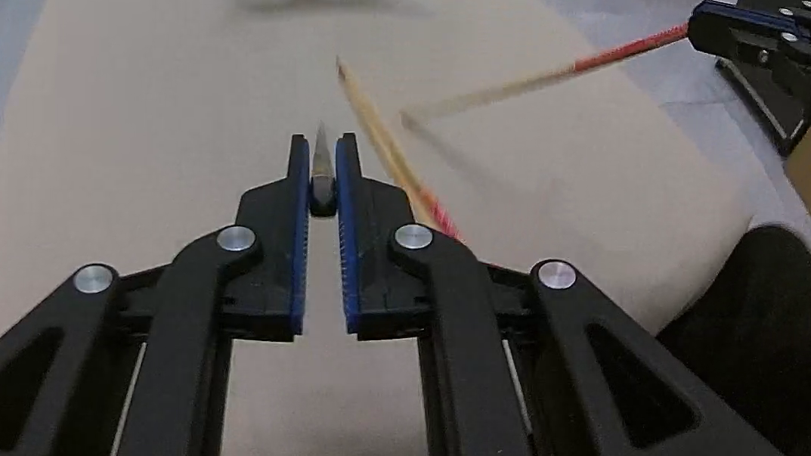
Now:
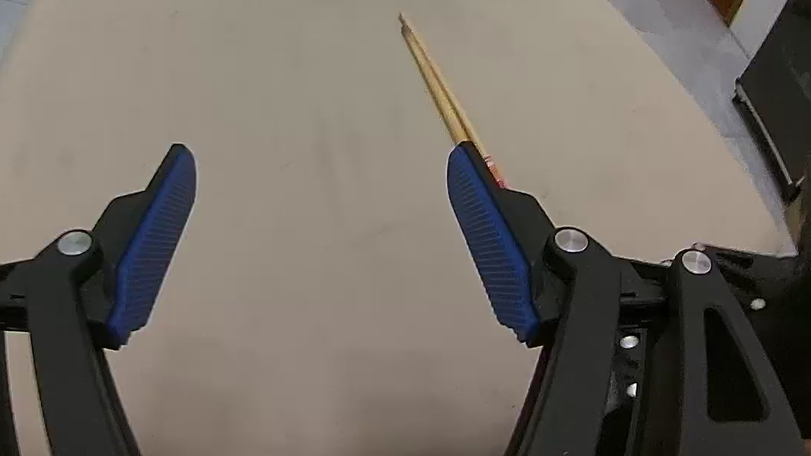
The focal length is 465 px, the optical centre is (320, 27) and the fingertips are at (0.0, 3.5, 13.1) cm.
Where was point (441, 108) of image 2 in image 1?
[378, 146]
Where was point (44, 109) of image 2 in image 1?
[31, 190]
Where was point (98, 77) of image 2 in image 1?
[72, 157]
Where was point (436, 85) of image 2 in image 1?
[372, 124]
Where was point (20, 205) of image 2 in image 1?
[22, 275]
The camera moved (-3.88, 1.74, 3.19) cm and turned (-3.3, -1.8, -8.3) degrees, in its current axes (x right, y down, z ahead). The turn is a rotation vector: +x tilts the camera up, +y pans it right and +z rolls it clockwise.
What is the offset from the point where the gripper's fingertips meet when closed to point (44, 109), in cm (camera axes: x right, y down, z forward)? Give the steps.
Same point in image 1: (31, 190)
Lens distortion: too large to triangulate
Depth by eye ≈ 24.7 cm
Right of the camera ≈ -17.0 cm
Down from the camera ≈ 5.0 cm
From the fingertips = (right, down, depth) - fingertips = (-17.0, 5.0, 24.7) - (0.0, 3.5, 13.1) = (-17.0, 1.5, 11.6) cm
If I closed now, would that point be between the fingertips? no
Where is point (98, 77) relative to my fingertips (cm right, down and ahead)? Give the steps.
Same point in image 1: (72, 157)
Lens distortion: too large to triangulate
Depth by eye ≈ 27.5 cm
Right of the camera ≈ -14.4 cm
Down from the camera ≈ 3.2 cm
From the fingertips = (right, down, depth) - fingertips = (-14.4, 3.2, 27.5) - (0.0, 3.5, 13.1) = (-14.4, -0.3, 14.4) cm
If I closed now, would that point be between the fingertips? no
